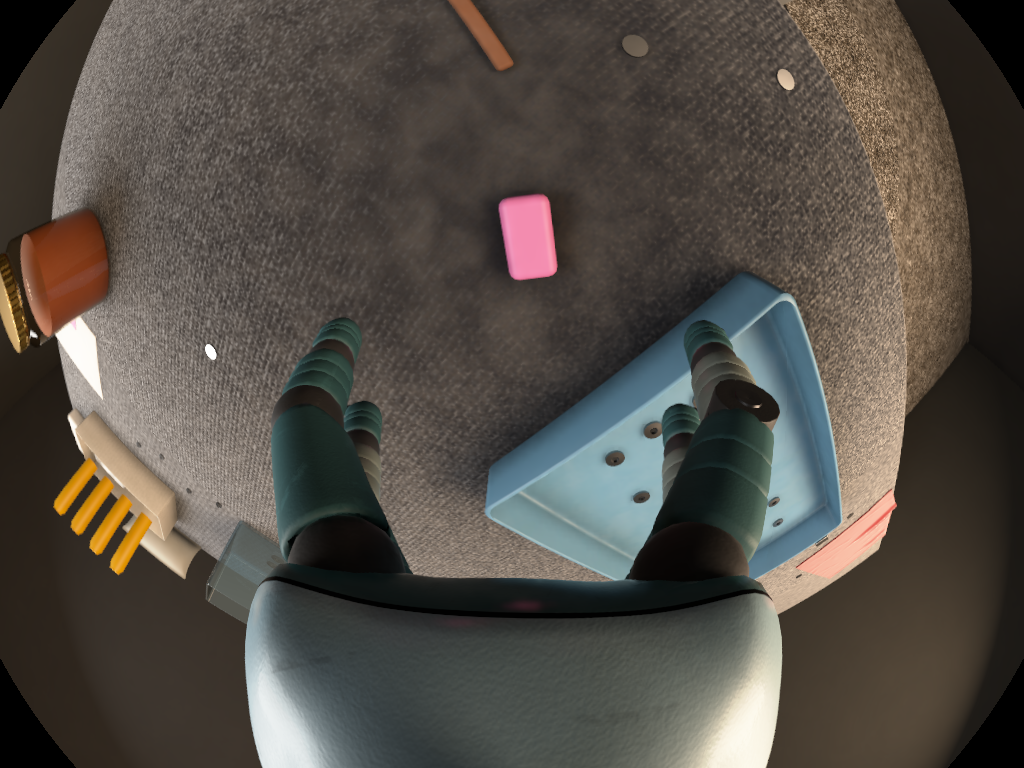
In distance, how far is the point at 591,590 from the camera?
0.119 feet

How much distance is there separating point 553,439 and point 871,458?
0.703 m

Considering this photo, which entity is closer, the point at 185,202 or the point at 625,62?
the point at 625,62

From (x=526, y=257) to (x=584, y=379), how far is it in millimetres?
144

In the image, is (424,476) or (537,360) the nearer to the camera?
(537,360)

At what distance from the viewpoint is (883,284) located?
0.840 feet

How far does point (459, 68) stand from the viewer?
0.643 feet

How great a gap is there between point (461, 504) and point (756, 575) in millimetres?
620

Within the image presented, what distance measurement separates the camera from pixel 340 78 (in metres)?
0.192

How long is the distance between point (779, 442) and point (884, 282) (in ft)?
0.904

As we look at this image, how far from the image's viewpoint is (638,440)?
387 millimetres

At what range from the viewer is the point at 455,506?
47.6 centimetres

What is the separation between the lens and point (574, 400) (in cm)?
36.8

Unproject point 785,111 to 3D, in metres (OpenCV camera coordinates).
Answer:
(0.256, -0.255, 0.182)

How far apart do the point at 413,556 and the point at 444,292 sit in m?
0.495

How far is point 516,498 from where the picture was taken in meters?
0.427

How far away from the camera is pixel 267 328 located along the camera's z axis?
327mm

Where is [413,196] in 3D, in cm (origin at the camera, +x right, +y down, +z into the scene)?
(-8.3, -15.8, 25.8)

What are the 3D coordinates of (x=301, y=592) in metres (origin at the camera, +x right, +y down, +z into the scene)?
(-0.024, 0.024, 0.030)

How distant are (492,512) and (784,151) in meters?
0.490

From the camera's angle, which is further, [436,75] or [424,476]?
[424,476]

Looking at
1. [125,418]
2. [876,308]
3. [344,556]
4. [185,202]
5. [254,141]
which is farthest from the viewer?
[125,418]

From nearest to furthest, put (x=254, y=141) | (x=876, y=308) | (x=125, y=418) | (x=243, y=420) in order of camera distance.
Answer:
(x=254, y=141), (x=876, y=308), (x=243, y=420), (x=125, y=418)
